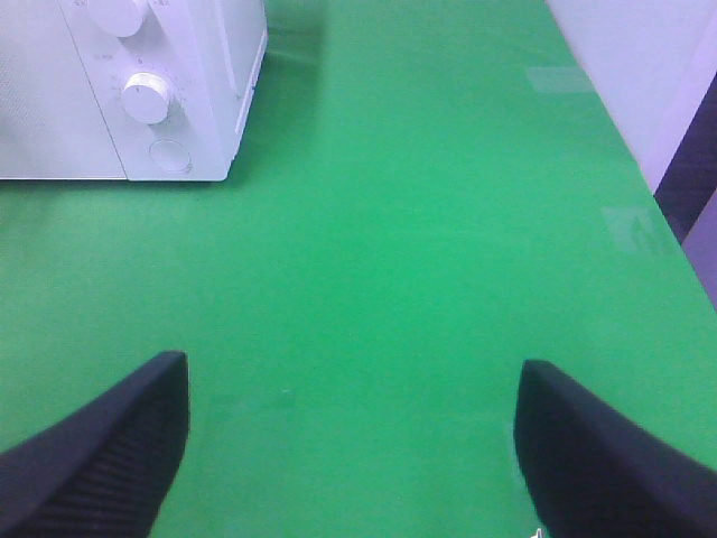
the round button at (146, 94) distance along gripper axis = 0.349 m.
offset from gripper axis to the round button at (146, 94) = 0.156 m to the left, then 0.028 m up.
